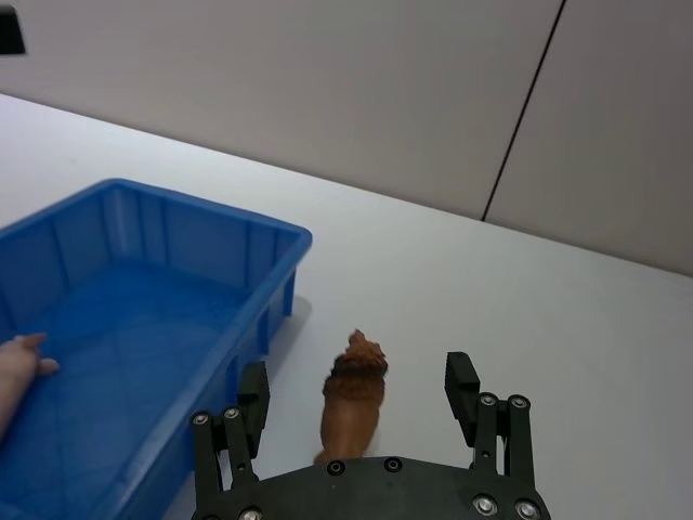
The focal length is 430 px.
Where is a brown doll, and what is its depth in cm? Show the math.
Pixel: (354, 385)
Edge pixels: (324, 395), (381, 402)
Span in the image = sqrt((381 - 324)**2 + (402 - 395)**2) = 57 px
Actual span ~ 3.1 cm
Distance = focal length * actual span / span in the image = 430 * 3.1 / 57 = 23.4 cm
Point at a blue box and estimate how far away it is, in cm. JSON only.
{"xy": [157, 289], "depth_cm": 34.6}
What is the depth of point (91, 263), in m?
0.338
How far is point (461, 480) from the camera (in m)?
0.106
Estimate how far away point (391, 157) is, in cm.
56.4
